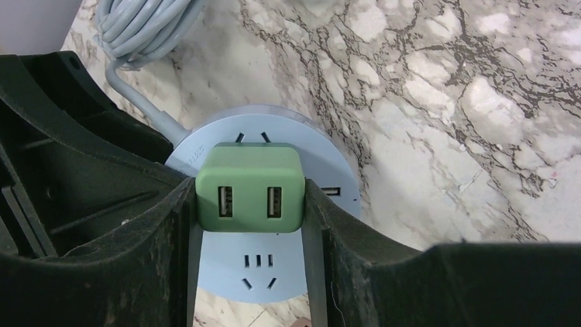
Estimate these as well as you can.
Prompt: Any idea how wide the green plug is?
Response: 4.0 centimetres

